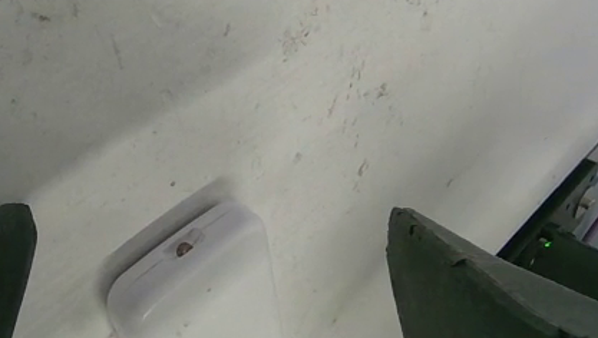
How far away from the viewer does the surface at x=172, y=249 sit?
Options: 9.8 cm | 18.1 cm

18.1 cm

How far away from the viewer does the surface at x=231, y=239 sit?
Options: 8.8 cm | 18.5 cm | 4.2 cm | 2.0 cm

18.5 cm

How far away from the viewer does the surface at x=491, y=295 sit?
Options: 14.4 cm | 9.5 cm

9.5 cm

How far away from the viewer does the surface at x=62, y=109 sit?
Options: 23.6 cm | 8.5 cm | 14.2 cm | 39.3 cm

14.2 cm

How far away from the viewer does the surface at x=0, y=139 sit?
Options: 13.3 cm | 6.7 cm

13.3 cm

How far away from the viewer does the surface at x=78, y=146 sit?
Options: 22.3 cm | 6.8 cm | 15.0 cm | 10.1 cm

15.0 cm

